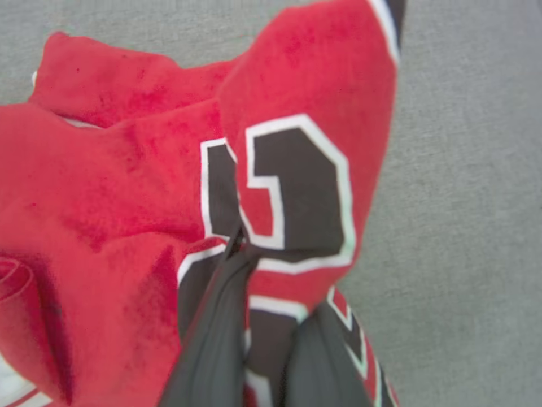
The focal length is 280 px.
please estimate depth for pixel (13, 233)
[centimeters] Its depth is about 13.7 cm.
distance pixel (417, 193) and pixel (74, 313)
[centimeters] 18.7 cm or so.
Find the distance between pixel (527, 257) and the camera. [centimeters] That's 14.4 cm.
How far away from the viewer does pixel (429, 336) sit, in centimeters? About 13.9 cm from the camera.
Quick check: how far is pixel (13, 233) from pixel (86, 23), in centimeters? Around 12.3 cm, point to point.
